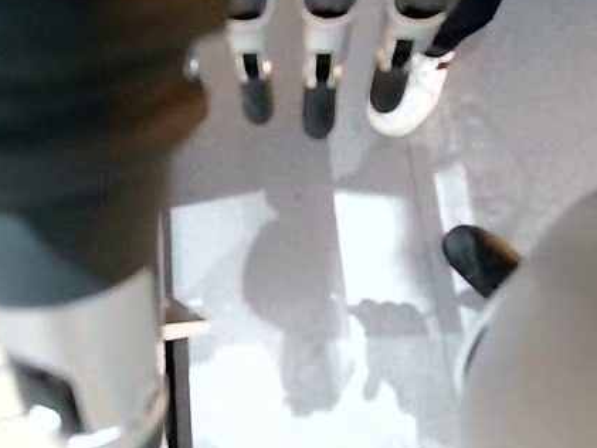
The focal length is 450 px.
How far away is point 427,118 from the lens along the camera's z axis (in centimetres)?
66.9

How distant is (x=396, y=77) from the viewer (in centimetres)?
19.9

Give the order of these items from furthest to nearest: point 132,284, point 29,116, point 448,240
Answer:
point 448,240
point 132,284
point 29,116

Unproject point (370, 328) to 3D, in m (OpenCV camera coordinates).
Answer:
(0.102, 0.149, 0.649)

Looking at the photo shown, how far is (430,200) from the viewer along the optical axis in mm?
651

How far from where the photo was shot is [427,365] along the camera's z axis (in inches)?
24.48

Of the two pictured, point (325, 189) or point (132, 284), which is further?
point (325, 189)

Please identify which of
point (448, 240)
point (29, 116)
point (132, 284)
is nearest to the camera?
point (29, 116)

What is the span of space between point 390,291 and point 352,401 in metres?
0.166

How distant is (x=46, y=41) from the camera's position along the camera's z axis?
0.155 ft

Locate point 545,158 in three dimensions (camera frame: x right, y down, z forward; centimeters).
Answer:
(32.1, -8.6, 62.1)

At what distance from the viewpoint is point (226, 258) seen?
0.729 meters

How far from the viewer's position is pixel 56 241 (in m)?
0.062

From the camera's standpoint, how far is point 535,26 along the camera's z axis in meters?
0.648

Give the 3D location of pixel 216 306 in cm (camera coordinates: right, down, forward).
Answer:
(-13.5, 13.7, 72.4)

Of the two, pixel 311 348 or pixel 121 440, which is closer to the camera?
pixel 121 440

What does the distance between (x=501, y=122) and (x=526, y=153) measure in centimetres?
5.4

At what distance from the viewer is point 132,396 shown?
89mm

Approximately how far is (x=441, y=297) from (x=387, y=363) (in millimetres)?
118

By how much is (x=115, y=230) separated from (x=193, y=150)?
2.410 feet

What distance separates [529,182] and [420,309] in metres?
0.220

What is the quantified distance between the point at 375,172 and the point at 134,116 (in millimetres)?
636
